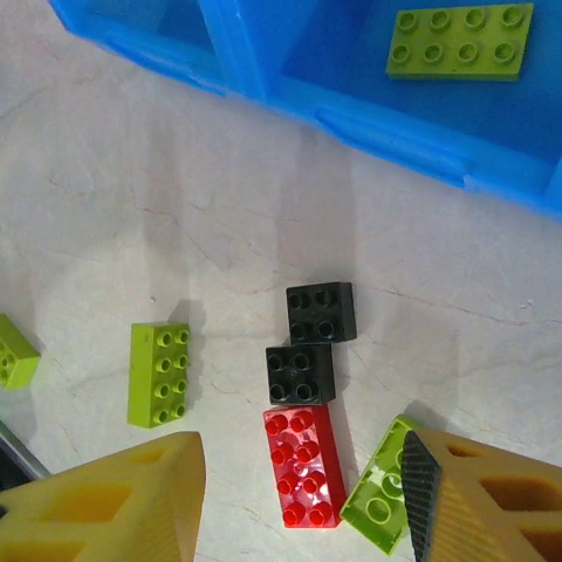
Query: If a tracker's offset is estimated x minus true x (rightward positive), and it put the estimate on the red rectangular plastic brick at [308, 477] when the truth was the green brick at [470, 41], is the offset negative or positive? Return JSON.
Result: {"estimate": "negative"}
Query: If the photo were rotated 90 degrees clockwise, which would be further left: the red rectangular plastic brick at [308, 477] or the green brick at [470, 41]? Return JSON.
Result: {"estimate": "the red rectangular plastic brick"}
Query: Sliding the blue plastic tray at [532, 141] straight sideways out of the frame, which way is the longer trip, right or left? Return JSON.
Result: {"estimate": "left"}
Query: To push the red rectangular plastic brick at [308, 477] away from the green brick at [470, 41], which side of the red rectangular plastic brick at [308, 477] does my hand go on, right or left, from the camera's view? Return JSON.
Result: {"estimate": "right"}
